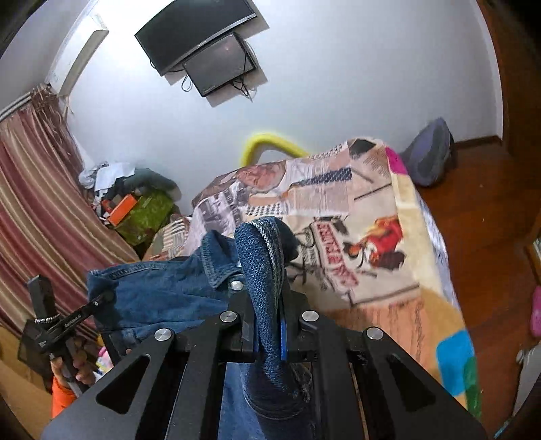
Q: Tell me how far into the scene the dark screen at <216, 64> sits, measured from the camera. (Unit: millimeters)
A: approximately 929 millimeters
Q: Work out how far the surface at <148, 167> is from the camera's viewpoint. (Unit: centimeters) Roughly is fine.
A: approximately 159 centimeters
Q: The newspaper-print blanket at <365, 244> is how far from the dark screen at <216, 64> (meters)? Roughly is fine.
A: approximately 1.19 meters
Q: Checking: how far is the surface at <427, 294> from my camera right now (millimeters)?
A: approximately 272 millimeters
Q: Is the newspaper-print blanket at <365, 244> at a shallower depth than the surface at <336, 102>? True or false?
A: true
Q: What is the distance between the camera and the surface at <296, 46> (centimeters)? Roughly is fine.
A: approximately 87 centimeters
